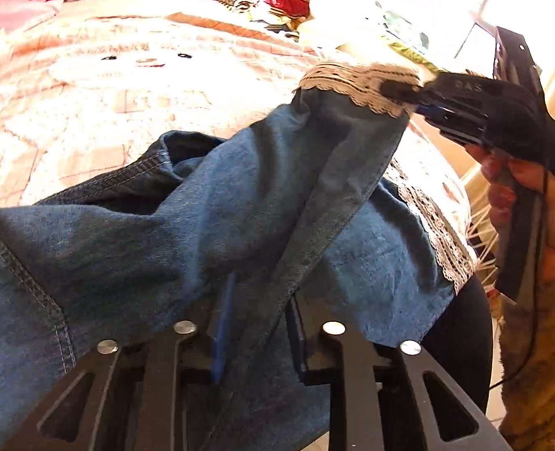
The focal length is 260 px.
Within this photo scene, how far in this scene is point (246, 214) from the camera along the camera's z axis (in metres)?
0.124

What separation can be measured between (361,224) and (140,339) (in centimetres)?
17.4

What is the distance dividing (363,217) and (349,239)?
36 mm

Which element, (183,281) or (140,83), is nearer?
(183,281)

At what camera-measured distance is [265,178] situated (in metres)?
0.136

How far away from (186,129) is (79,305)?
0.539 feet

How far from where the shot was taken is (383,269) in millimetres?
183

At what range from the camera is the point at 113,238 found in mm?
84

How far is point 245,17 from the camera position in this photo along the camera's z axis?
1.225 m

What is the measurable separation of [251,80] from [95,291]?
32.9 centimetres

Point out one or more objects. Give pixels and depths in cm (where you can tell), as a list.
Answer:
- blue denim pants [157, 244]
- bed [62, 91]: 16.6 cm

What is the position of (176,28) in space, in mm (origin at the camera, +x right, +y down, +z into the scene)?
(-220, -453, 422)

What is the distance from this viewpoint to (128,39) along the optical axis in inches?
11.41

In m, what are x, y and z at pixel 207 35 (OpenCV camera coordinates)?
(-0.125, -0.358, 0.370)

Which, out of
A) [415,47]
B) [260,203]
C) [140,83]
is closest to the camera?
[260,203]

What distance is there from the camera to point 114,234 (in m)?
0.085

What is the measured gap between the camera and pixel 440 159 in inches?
17.19

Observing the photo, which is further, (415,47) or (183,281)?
(415,47)
